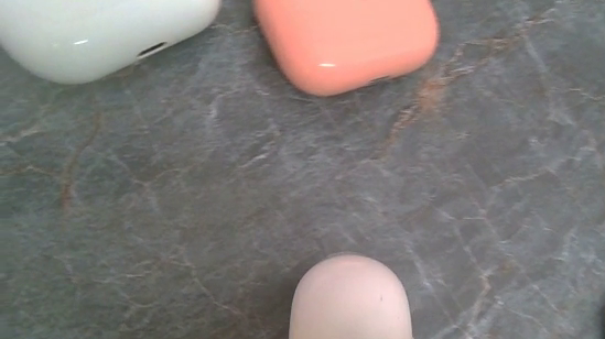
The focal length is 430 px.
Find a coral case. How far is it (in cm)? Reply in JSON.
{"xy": [345, 20], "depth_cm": 13.2}
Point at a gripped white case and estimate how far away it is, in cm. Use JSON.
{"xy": [350, 332], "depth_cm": 6.6}
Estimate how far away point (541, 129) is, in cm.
18.4
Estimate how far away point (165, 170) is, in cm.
12.4
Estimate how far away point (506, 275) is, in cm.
16.3
